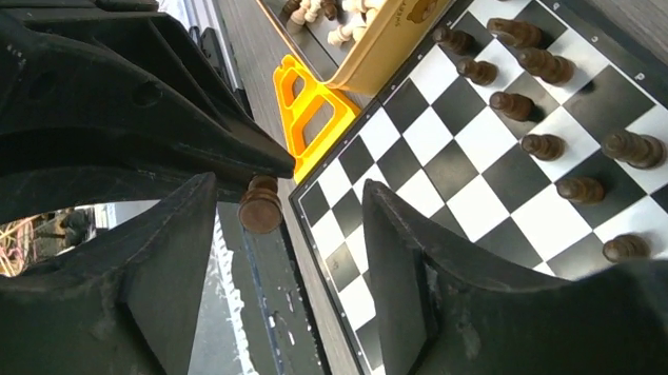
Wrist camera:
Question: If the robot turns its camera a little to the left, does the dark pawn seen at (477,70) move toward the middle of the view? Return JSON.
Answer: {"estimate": "no"}

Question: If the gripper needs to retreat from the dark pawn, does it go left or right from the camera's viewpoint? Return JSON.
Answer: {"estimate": "left"}

